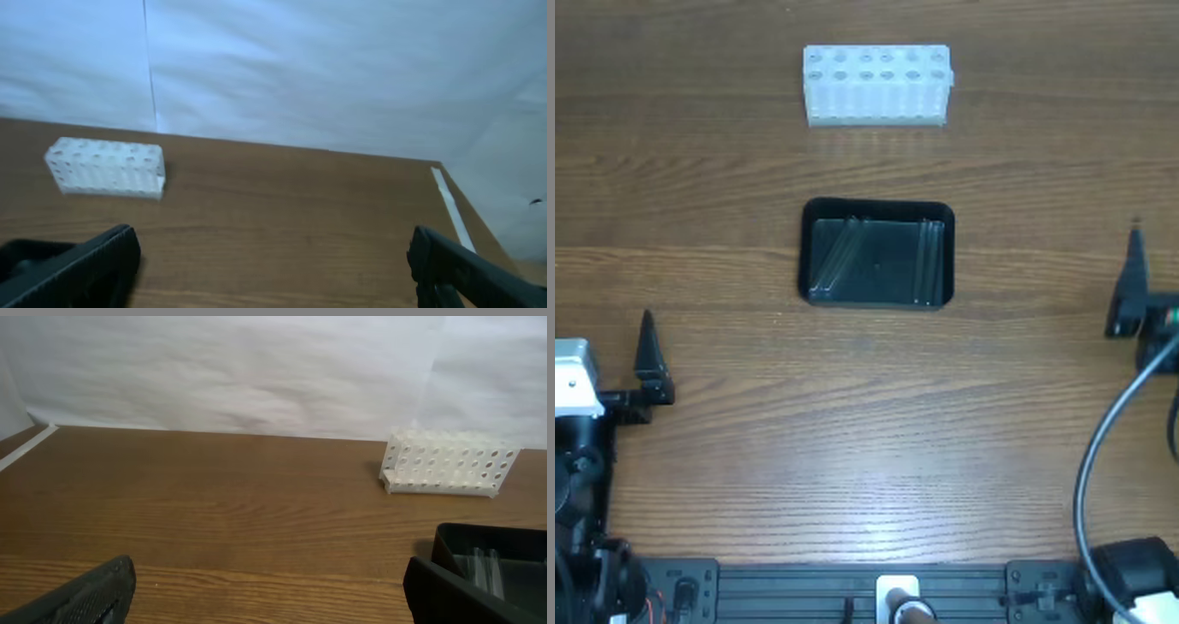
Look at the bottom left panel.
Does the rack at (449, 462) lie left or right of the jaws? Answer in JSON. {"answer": "right"}
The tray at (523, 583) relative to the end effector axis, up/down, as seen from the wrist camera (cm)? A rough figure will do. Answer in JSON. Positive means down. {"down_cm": 17}
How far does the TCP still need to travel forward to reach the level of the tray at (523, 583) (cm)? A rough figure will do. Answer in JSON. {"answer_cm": 16}
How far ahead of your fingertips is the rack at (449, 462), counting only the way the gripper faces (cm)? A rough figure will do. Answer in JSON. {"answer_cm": 34}
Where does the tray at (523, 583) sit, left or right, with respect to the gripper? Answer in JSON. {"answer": "right"}
